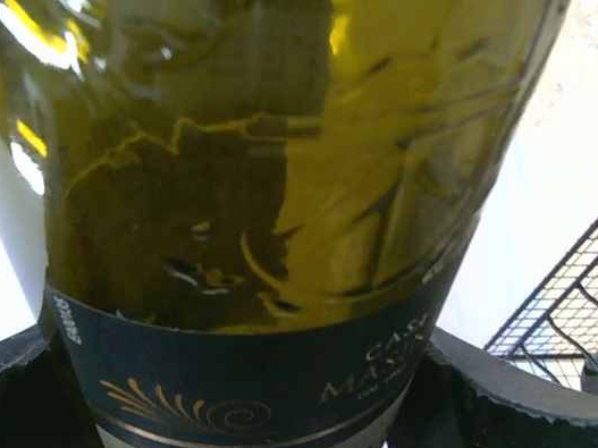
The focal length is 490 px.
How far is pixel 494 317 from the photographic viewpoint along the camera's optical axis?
576 millimetres

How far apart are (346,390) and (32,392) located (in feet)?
0.211

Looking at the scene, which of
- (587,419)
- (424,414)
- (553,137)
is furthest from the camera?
(553,137)

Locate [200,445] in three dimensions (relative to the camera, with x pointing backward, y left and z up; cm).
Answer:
(-7.6, 1.6, -3.5)

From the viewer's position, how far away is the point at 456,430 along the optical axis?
91mm

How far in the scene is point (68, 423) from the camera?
11.2cm

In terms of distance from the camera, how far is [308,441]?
0.263 feet

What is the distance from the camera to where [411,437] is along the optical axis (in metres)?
0.116

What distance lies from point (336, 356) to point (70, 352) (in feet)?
0.138

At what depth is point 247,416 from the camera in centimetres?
7.3

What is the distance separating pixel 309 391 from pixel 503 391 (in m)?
0.031

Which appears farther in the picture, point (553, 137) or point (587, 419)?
point (553, 137)

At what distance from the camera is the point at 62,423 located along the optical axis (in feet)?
0.358

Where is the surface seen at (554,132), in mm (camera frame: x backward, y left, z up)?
(-542, -275, 100)

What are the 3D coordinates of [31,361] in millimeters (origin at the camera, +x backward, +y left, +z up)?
(-94, 54, -28)

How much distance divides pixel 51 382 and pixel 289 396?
0.203 ft

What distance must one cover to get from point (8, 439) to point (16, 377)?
0.036 feet

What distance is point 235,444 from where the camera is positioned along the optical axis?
7.6cm

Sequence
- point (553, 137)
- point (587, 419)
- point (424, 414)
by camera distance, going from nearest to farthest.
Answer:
point (587, 419) < point (424, 414) < point (553, 137)

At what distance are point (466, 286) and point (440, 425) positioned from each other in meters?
0.512

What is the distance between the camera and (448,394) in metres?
0.094

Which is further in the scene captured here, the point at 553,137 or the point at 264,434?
the point at 553,137

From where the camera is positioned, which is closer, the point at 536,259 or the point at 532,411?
the point at 532,411
